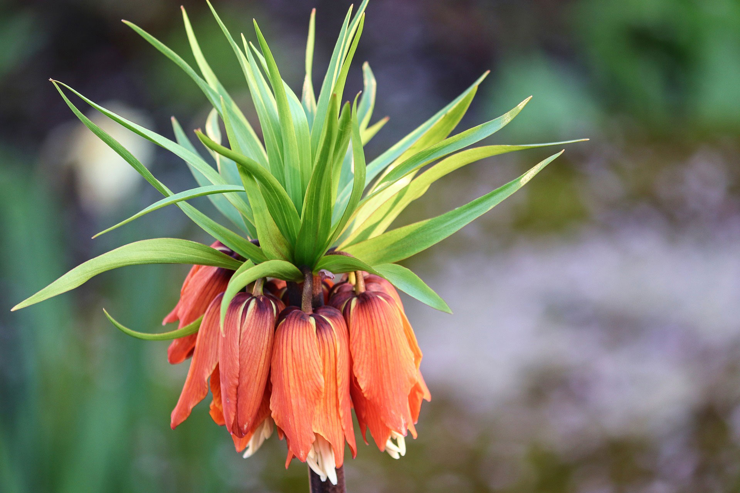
Q: I want to know how far the green leaf seen at <423, 184> is from the petal with dark red tip seen at <296, 381>. Tell me briefly.
A: Around 84 millimetres.
Q: Camera-to-green leaf seen at <423, 184> range? Tell me briefly.
A: Estimated at 307 millimetres.
Q: how far apart the drooping flower bell seen at <381, 361> and the flower cluster seen at <300, 364>
Tell me briefly.
A: Close to 27 millimetres.
Q: What's the z-distance of the petal with dark red tip seen at <296, 381> from the camera? Tell me briefly.
A: It's 274 millimetres away.
Q: What depth does the camera see the flower cluster seen at <300, 364> at? Answer in a sentence.
A: The camera is 273 millimetres from the flower cluster seen at <300, 364>.
